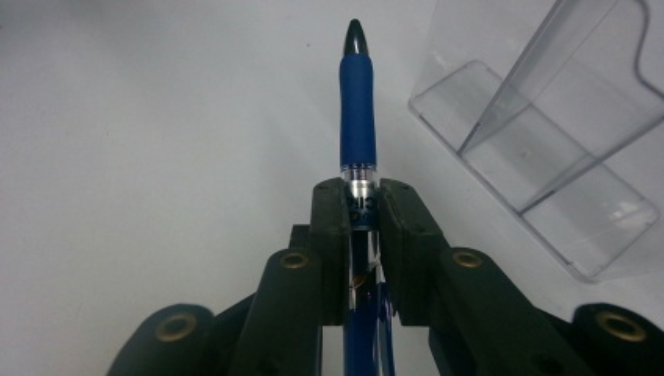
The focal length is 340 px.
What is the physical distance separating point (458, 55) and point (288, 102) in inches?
4.21

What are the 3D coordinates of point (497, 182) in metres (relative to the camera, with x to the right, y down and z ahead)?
(0.083, -0.002, 0.170)

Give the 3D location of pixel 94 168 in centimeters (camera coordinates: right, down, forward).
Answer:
(-12.7, -1.0, 18.1)

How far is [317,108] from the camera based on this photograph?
19.4 centimetres

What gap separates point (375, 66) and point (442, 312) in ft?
0.555

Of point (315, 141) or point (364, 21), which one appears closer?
point (315, 141)

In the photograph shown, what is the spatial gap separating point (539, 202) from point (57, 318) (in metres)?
0.233

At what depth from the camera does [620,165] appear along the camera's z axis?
17.5 centimetres

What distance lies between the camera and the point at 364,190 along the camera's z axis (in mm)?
90

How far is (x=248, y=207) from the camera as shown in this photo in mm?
171

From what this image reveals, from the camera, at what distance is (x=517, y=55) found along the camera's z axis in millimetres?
205

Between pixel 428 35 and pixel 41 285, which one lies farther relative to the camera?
pixel 428 35

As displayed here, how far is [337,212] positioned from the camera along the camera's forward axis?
80 mm

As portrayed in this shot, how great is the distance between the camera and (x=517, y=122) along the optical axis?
0.187 metres

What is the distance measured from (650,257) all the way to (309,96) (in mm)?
186

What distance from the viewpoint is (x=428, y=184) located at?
0.173 m

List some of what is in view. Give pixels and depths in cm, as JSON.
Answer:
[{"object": "organizer", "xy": [548, 148], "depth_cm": 18.0}, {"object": "blue pen", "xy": [357, 118], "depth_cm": 9.0}]

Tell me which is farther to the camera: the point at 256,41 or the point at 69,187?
the point at 256,41
